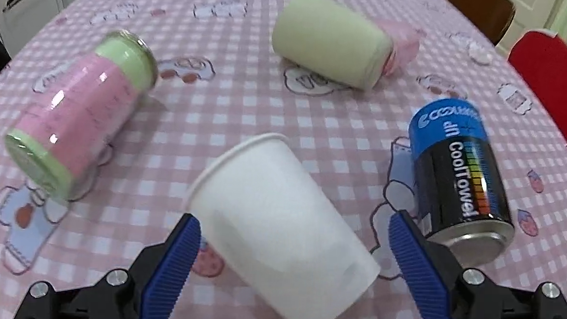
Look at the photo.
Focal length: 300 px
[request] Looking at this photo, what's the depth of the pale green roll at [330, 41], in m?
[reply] The pale green roll at [330, 41] lies at roughly 0.257 m from the camera.
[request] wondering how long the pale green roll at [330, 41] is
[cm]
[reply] In the real world, the longest dimension of the pale green roll at [330, 41] is about 11.0 cm.
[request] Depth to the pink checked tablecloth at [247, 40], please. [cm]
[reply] Seen from the camera, the pink checked tablecloth at [247, 40] lies at a depth of 34.0 cm.
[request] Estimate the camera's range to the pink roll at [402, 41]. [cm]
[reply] From the lens, the pink roll at [402, 41] is about 28.5 cm away.
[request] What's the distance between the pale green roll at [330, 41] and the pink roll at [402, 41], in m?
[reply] The pale green roll at [330, 41] and the pink roll at [402, 41] are 0.086 m apart.
